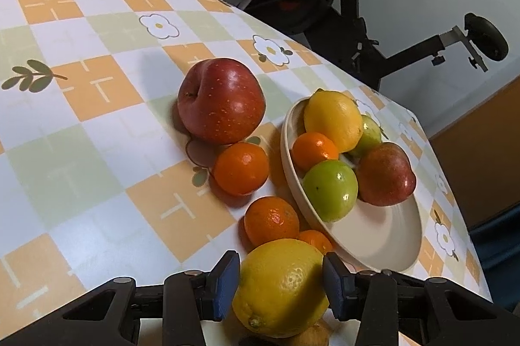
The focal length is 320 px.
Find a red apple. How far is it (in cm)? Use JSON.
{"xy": [220, 94], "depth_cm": 19.3}
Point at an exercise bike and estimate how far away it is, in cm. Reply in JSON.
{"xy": [297, 1], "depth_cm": 119.8}
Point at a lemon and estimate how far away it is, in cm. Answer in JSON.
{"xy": [280, 299], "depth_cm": 14.1}
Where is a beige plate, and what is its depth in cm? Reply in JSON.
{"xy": [376, 238], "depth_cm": 31.2}
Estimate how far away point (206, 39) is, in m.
0.308
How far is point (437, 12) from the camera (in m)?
1.167
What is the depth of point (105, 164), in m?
0.175
